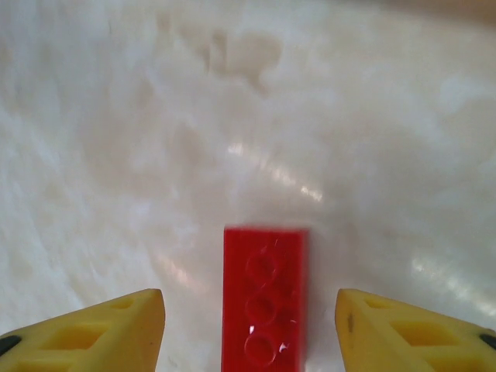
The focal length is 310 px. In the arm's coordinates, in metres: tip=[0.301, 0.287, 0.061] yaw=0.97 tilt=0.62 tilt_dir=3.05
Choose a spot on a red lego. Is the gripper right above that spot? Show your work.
Red lego: pixel (264, 317)
Spot straight below the gripper: (272, 285)
Error right in the picture ≈ -0.004 m
Error up in the picture ≈ -0.012 m
Picture right, in the arm's axes = (cos(yaw), sin(yaw)) = (cos(0.97), sin(0.97)) = (0.565, 0.825)
Picture up, in the arm's axes = (-sin(yaw), cos(yaw)) = (-0.825, 0.565)
Move = error right × picture right + error up × picture up = -0.004 × (0.565, 0.825) + (-0.012) × (-0.825, 0.565) = (0.008, -0.010) m
Target = tip + move = (0.301, 0.287) + (0.008, -0.010) = (0.309, 0.277) m
Distance to move = √(0.008² + (-0.010)²) = 0.013 m
Lined up (within 0.02 m)? 0.013 < 0.02, so yes
